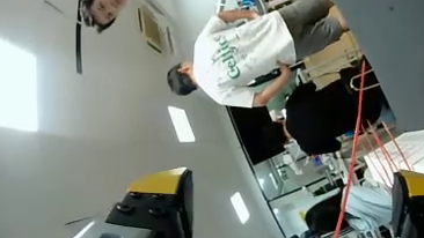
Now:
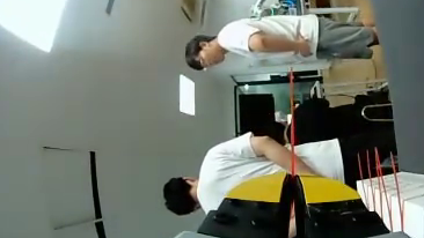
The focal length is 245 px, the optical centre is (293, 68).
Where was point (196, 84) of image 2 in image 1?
[186, 110]
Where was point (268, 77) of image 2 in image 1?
[253, 81]
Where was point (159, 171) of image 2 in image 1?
hidden
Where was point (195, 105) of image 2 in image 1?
[192, 131]
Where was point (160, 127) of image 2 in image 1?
[167, 164]
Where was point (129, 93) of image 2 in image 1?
[125, 142]
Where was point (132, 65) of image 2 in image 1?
[119, 114]
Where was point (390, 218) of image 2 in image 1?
hidden
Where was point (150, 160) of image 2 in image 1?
hidden
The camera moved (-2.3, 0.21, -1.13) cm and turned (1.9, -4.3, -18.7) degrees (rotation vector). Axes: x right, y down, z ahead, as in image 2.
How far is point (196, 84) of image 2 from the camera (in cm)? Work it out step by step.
Same point in image 1: (186, 110)
Lens distortion: too large to triangulate
Estimated depth ≈ 407.3 cm
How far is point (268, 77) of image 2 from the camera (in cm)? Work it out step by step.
Same point in image 1: (253, 81)
Lens distortion: small
With the camera's turn undone = (253, 81) rotated by (-1.9, 4.3, 18.7) degrees = (268, 78)
Parallax in y = 78 - 77 = 1 px, too small to triangulate
Estimated depth ≈ 574.4 cm
